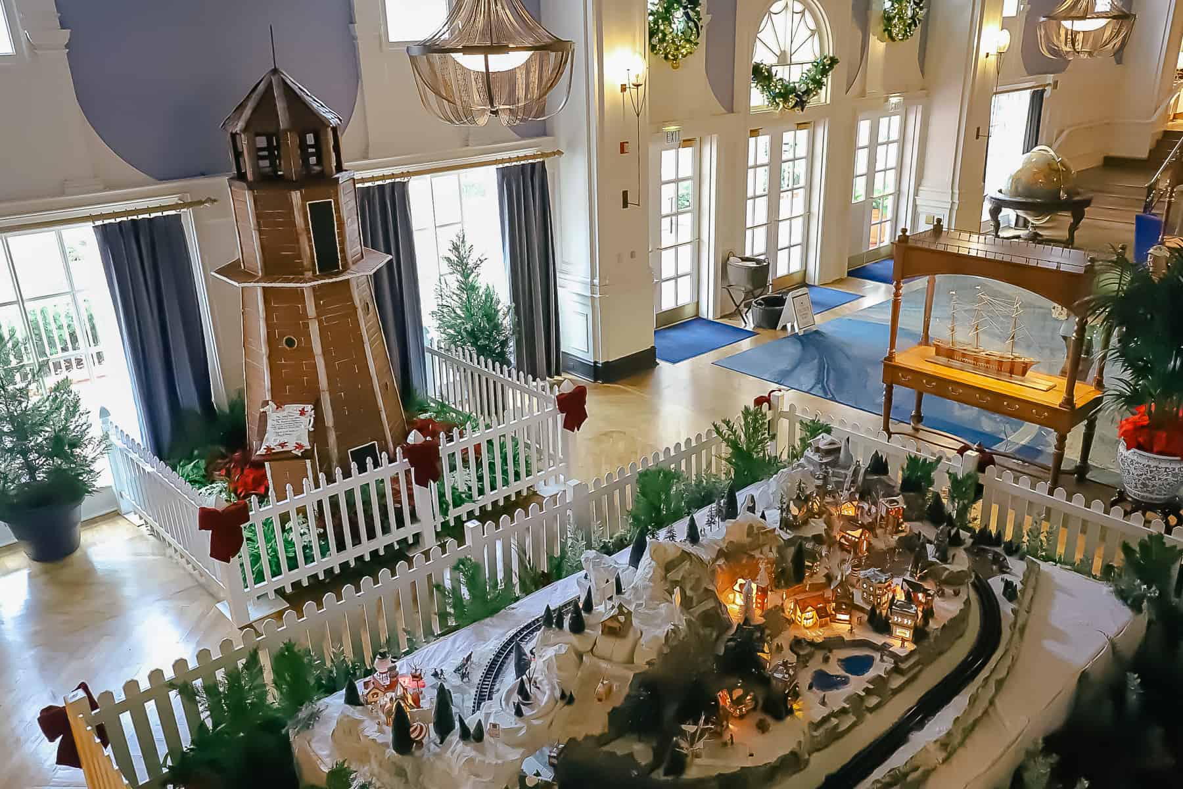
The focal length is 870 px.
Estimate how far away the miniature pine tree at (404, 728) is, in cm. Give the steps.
Opposite edges: (400, 701), (401, 755)
Real size ~ 19.6 cm
Size in the image = sqrt((401 - 400)**2 + (755 - 701)**2) = 54 px
Distance from the camera = focal length * real size / size in the image = 870 * 19.6 / 54 = 315.8 cm
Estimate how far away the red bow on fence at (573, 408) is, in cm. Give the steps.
Opposite edges: (574, 386), (575, 432)
Real size ~ 33.8 cm
Size in the image = sqrt((575 - 574)**2 + (432 - 386)**2) = 46 px
Distance from the camera = focal length * real size / size in the image = 870 * 33.8 / 46 = 639.3 cm
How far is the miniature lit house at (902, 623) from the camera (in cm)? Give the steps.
Opposite edges: (903, 599), (903, 642)
Real size ~ 19.0 cm
Size in the image = 642 - 599 = 43 px
Distance from the camera = focal length * real size / size in the image = 870 * 19.0 / 43 = 384.4 cm
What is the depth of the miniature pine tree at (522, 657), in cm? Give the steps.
Opposite edges: (520, 641), (520, 678)
Real size ~ 15.2 cm
Size in the image = 678 - 641 = 37 px
Distance from the camera = focal length * real size / size in the image = 870 * 15.2 / 37 = 357.4 cm
